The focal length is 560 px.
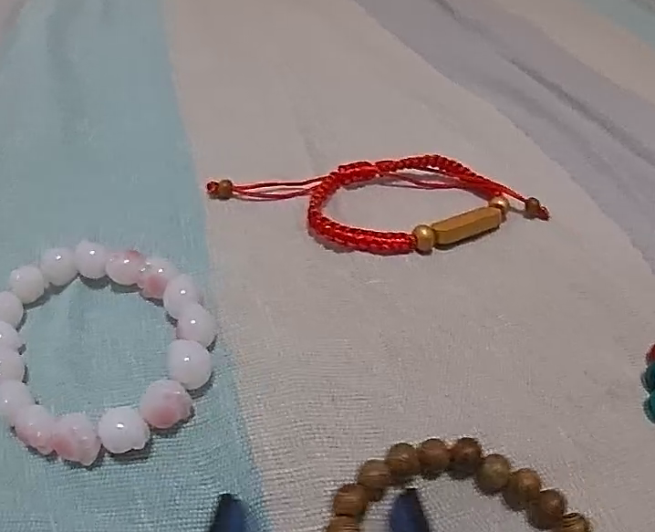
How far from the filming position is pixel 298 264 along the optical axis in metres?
0.17

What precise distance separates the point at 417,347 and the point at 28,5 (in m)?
0.52

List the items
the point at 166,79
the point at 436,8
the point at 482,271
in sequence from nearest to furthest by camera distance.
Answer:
the point at 482,271 → the point at 166,79 → the point at 436,8

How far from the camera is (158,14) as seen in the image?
38.6 cm

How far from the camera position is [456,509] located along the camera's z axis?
11.3 centimetres

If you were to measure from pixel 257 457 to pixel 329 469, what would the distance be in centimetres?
1.7

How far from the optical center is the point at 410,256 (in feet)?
0.57

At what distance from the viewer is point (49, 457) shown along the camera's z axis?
0.386 ft

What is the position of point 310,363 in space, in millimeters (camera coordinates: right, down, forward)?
(-4, 25, 142)

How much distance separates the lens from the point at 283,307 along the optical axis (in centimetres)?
15.6

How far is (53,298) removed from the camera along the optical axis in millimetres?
156

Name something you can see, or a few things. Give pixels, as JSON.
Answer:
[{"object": "brown wooden bead bracelet", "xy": [466, 462]}, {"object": "red cord bracelet", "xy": [395, 209]}]

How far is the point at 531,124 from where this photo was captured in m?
0.26

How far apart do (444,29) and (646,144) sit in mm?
170

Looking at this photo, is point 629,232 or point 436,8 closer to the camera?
point 629,232

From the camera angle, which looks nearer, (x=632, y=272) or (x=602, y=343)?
(x=602, y=343)

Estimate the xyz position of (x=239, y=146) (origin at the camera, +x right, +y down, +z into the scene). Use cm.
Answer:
(-3.6, -5.0, 22.7)

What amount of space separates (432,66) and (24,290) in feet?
0.82
